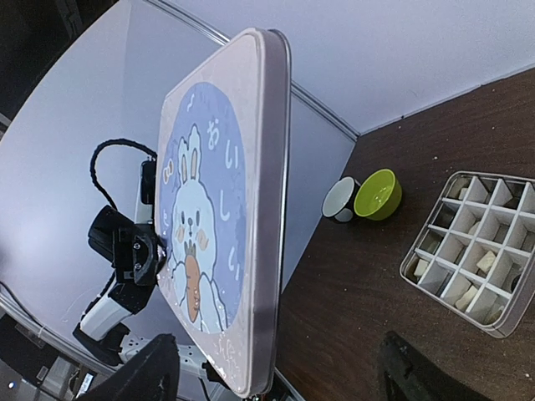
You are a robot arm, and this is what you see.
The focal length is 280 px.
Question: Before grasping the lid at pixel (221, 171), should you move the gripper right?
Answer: no

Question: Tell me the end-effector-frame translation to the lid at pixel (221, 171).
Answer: 1.0 inches left, 1.8 inches up and 2.4 inches forward

